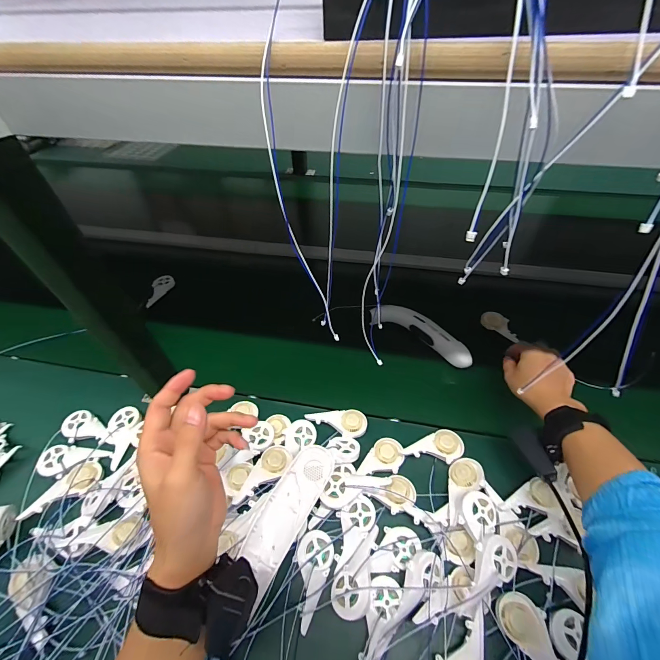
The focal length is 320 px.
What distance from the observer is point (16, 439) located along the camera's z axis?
486 mm

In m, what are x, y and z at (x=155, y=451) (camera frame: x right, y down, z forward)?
(-0.144, 0.100, 0.261)

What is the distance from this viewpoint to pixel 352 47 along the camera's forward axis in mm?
172

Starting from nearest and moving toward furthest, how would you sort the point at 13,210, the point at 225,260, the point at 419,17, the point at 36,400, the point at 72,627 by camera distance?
the point at 419,17, the point at 13,210, the point at 72,627, the point at 36,400, the point at 225,260

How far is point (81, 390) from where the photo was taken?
64.8 centimetres

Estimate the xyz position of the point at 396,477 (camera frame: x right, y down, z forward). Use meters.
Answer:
(0.093, 0.205, 0.439)

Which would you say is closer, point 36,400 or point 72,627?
point 72,627

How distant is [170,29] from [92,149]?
1414mm

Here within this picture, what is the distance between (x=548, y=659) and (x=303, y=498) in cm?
29.4

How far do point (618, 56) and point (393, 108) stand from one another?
0.11 m

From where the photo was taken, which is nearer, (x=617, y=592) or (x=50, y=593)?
(x=617, y=592)

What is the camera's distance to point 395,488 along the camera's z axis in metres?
0.43

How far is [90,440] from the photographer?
493mm

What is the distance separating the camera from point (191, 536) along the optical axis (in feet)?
0.79

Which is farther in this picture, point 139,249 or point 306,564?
point 139,249

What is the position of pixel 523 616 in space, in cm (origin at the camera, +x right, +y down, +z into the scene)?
(21.1, 31.2, 34.4)

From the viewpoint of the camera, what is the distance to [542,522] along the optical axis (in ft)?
1.32

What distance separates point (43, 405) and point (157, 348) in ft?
1.03

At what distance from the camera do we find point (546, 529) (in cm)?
38.8

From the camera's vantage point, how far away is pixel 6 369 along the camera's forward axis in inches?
23.71

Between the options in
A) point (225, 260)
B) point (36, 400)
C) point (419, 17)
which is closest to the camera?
point (419, 17)

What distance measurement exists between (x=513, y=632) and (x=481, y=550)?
0.08 m

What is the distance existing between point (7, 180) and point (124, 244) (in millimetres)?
399
